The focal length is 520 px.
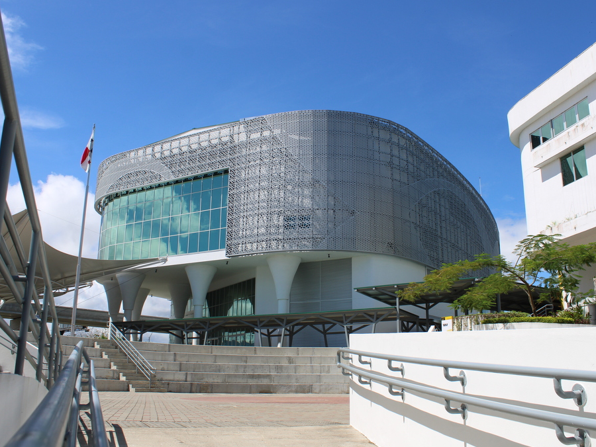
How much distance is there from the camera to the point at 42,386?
514cm

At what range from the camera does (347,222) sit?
39.0 meters

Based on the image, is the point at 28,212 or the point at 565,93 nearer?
the point at 28,212

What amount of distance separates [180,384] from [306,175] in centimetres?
2260

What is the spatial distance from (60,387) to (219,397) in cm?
1666

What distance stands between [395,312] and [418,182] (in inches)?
617

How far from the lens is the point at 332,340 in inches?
1591

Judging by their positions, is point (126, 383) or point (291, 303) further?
point (291, 303)

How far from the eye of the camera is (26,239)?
30763mm

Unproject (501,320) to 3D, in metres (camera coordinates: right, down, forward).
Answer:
(6.31, 3.00, 16.10)

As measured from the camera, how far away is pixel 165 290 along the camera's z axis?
191 ft

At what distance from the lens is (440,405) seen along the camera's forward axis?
5.21 metres

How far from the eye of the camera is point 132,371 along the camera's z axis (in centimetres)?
2099

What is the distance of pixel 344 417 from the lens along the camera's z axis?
1078 centimetres

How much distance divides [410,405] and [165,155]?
43561 mm

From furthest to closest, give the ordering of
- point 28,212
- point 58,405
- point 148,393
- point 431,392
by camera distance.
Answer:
point 148,393, point 431,392, point 28,212, point 58,405

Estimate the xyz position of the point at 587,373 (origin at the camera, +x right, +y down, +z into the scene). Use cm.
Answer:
(168, 87, 300)

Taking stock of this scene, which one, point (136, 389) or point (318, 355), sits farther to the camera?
point (318, 355)

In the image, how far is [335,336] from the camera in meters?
40.3

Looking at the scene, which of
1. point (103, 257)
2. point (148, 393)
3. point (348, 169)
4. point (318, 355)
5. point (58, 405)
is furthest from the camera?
point (103, 257)

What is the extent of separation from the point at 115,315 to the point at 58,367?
1899 inches

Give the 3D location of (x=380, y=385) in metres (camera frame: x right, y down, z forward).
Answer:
(1.11, 2.18, 7.01)

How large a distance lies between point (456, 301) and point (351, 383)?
14.4m
